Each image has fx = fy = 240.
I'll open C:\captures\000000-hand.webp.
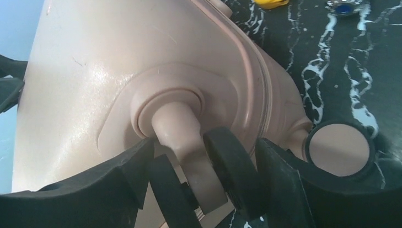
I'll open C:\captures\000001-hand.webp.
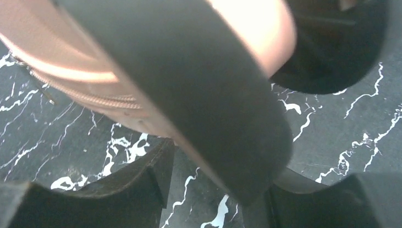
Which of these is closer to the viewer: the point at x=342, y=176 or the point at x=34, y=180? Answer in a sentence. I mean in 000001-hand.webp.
That would be the point at x=342, y=176.

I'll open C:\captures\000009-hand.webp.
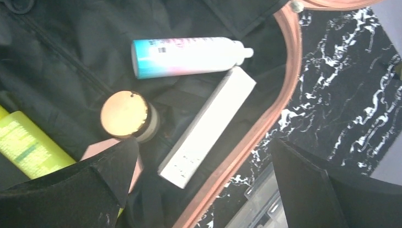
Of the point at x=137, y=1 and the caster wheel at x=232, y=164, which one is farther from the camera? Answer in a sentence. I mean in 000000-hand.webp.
It would be the point at x=137, y=1.

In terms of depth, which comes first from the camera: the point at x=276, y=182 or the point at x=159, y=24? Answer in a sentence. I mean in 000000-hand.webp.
The point at x=276, y=182 is nearer the lens.

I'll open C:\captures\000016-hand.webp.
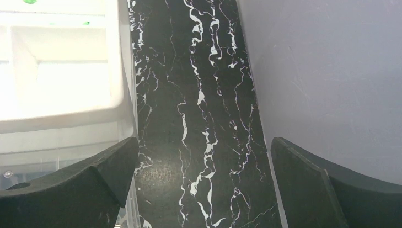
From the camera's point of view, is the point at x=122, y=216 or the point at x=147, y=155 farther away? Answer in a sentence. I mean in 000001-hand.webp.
It would be the point at x=147, y=155.

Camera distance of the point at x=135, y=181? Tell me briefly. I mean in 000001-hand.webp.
Somewhere near 7.9 cm.

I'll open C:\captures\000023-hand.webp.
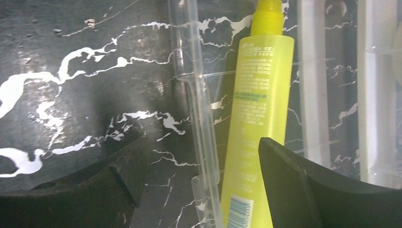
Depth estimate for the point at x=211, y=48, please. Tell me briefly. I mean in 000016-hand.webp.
About 49.0 cm from the camera.

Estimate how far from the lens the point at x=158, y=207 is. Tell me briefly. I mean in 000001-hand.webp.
10.8 cm from the camera.

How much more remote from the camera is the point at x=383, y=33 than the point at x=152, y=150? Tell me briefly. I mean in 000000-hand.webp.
Around 9.0 cm, I think.

